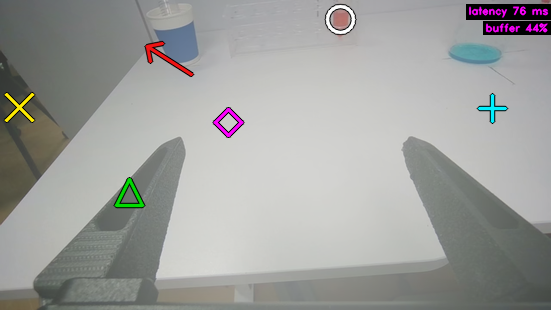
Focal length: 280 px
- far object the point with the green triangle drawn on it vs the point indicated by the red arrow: the point indicated by the red arrow
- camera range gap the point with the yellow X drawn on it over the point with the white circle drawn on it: 163 cm
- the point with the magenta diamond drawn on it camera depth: 38 cm
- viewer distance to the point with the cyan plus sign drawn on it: 34 cm
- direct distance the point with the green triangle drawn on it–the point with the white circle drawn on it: 51 cm
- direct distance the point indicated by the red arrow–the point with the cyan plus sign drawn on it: 76 cm
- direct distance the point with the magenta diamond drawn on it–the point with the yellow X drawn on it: 259 cm
